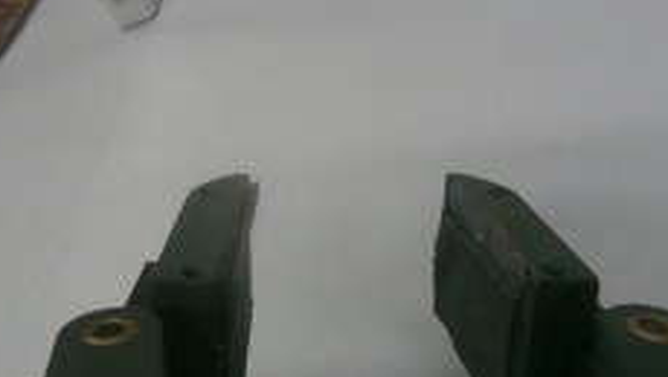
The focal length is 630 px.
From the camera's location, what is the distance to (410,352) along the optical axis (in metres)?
0.128

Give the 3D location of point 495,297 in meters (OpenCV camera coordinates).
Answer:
(0.020, 0.014, 0.080)

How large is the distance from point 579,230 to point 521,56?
0.054 metres

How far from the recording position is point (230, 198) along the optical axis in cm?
9.4

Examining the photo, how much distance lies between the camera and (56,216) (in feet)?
0.613

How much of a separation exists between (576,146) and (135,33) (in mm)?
166

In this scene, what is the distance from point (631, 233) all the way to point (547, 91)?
44mm

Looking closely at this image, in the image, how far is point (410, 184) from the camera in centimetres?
15.3

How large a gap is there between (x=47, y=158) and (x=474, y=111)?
5.47 inches

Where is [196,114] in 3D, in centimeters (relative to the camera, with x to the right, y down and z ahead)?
(-4.3, -2.3, 19.4)

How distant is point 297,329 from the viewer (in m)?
0.139

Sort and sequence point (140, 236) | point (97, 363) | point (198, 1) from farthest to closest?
point (198, 1)
point (140, 236)
point (97, 363)

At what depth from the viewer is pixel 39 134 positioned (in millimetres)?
216

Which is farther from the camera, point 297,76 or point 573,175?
point 297,76

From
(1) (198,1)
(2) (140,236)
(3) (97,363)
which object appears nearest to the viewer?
(3) (97,363)

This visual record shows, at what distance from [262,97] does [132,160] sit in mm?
45

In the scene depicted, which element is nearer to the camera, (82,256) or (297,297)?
(297,297)

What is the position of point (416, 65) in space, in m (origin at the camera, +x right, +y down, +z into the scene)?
(0.023, -0.034, 0.176)

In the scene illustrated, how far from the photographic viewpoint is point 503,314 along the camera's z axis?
0.077 m

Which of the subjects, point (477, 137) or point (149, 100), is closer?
point (477, 137)

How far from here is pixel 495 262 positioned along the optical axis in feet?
0.266

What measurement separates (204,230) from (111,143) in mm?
129

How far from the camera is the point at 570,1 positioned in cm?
17.3
